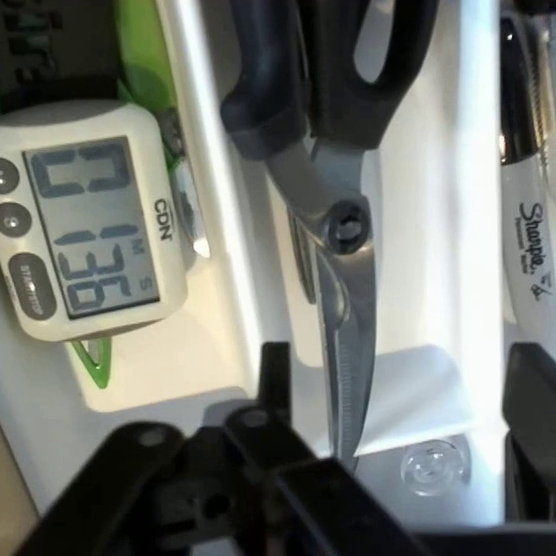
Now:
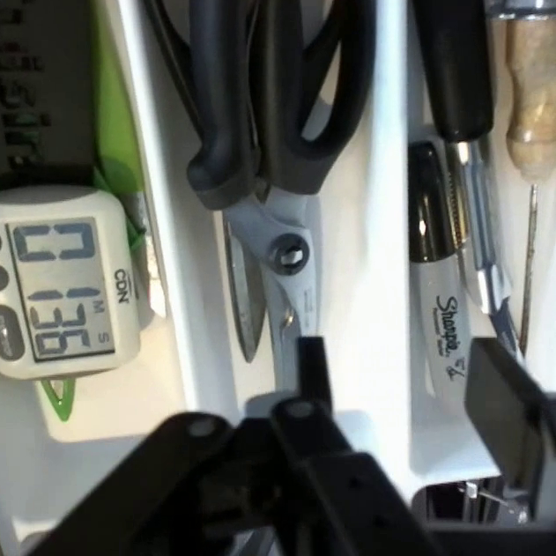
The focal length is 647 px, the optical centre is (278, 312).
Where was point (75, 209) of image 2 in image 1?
[102, 127]
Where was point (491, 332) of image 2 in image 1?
out of view
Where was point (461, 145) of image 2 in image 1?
[542, 19]
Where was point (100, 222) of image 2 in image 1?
[133, 142]
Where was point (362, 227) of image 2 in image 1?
[433, 129]
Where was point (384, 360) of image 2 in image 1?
[470, 281]
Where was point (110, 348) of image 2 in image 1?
[154, 296]
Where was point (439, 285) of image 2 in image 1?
[522, 189]
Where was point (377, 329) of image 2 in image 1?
[459, 246]
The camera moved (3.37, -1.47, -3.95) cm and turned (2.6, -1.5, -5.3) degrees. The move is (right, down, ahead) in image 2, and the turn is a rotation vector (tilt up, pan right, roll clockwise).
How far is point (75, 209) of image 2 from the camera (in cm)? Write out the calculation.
Match in image 1: (102, 127)
Lens distortion: small
With the camera's turn undone = (102, 127) rotated by (-2.6, 1.5, 5.3) degrees = (138, 145)
Parallax in y = 145 − 209 = -64 px
Pixels from centre = 145 − 312 = -167 px
Depth = (focal length × move down − pixels from centre × move ahead) / parallax = (647 × (-1.47) − (-167) × (-3.95)) / (-64) = (-951.09 − 659.65) / (-64) = -1610.74 / (-64) = 25.2 cm
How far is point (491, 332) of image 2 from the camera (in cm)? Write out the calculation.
Match in image 1: out of view, so can't triangulate
Depth ≈ 32.2 cm
